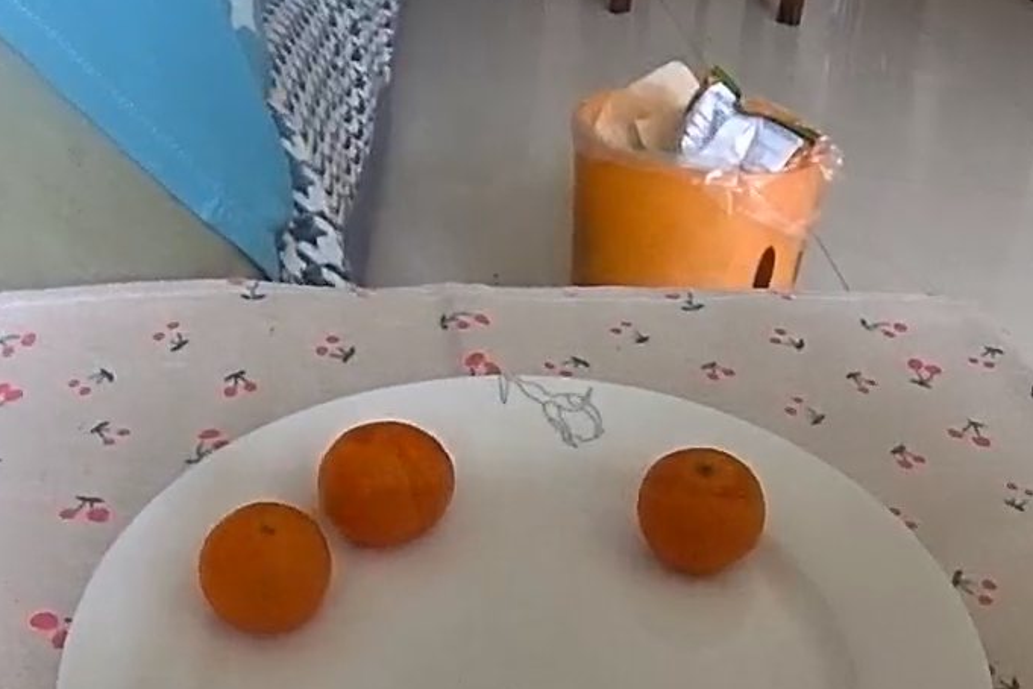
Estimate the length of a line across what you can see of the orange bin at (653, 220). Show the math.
Physical size ≈ 17.8 cm
Edge pixels: (574, 189), (821, 198)
Apparent size = √((821 - 574)² + (198 - 189)²) = 247 px
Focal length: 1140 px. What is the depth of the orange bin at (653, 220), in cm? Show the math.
Distance = focal length · physical size / apparent size = 1140 · 17.8 / 247 = 82.2 cm
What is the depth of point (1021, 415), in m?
0.36
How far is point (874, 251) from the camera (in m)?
1.24
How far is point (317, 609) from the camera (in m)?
0.26
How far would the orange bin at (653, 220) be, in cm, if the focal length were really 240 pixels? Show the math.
Distance = focal length · physical size / apparent size = 240 · 17.8 / 247 = 17.3 cm
